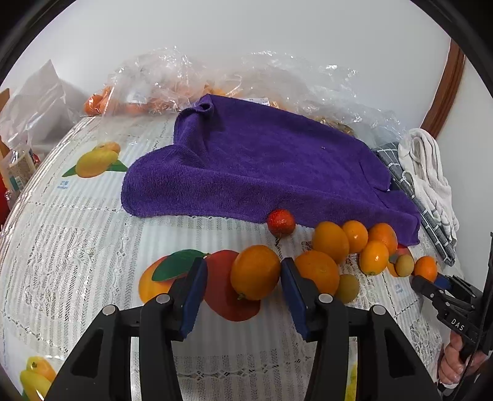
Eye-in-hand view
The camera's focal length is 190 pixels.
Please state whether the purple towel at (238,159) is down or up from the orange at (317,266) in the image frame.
Up
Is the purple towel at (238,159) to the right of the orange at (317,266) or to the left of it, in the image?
Left
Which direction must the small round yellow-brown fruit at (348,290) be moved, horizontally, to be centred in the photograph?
Left
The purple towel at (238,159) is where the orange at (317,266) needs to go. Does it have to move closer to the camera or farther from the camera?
Farther
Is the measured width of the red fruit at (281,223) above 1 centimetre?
Yep
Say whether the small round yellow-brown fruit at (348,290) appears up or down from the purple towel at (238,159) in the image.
Down
